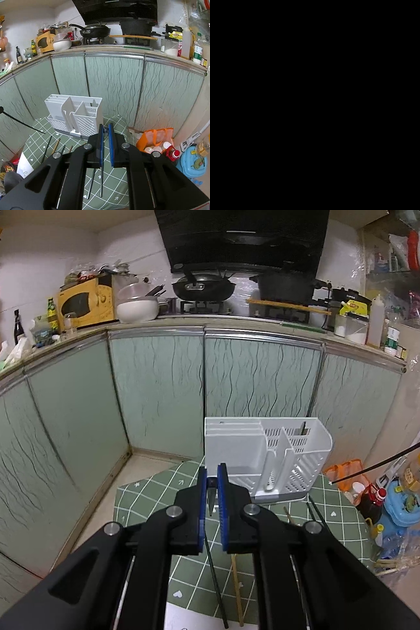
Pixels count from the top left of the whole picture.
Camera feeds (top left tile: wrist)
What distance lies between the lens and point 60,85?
3.413ft

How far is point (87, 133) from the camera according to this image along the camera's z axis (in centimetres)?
39.1

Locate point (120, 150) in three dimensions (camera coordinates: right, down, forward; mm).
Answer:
(14, 40, 79)

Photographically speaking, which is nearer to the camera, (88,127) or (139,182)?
(139,182)

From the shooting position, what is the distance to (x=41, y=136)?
0.435m

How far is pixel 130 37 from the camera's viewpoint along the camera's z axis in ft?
2.065

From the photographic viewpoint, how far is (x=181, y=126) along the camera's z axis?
651mm

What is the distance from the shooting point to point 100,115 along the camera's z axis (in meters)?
0.368

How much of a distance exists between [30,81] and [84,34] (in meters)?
0.685

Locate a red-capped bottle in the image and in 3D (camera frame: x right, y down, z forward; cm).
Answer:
[174, 154], at (42.0, 30.2, 43.7)

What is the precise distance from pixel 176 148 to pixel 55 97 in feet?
3.027

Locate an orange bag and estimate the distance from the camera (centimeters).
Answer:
[155,138], 61.1 centimeters

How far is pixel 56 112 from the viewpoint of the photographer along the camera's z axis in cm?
39.0

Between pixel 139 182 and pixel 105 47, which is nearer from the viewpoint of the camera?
pixel 139 182

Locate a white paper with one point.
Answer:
(25,166)

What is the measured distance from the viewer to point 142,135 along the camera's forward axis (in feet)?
2.153

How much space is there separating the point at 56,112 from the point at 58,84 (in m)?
0.769

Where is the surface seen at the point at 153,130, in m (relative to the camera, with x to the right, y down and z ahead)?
(0.343, 0.185, 0.627)

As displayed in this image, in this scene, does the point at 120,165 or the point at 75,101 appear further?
the point at 75,101

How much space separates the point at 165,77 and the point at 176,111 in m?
0.288

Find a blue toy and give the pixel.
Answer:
(194, 163)

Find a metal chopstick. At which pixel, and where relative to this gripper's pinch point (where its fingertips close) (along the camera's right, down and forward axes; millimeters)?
(102, 175), offset (-12, 225, 166)
